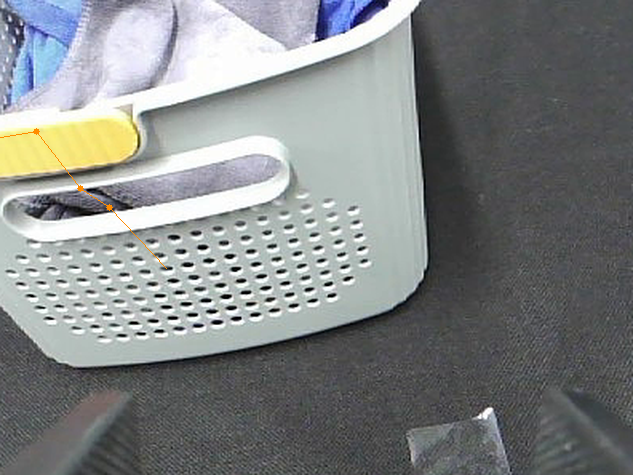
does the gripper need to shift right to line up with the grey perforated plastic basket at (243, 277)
no

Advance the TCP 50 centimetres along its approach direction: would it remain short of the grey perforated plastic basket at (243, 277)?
no

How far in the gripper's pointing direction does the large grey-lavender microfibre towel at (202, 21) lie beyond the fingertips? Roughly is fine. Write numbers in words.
forty-one centimetres

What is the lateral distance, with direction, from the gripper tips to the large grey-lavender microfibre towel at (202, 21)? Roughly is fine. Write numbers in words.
left by eight centimetres

